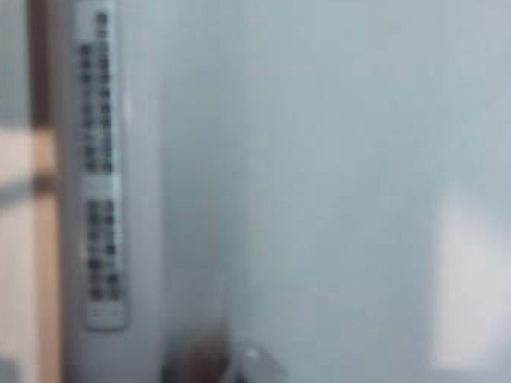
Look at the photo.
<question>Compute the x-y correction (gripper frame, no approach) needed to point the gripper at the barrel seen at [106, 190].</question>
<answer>Right 0.002 meters, up 0.026 meters.</answer>
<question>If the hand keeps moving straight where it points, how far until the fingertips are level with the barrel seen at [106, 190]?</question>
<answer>0.007 meters.</answer>
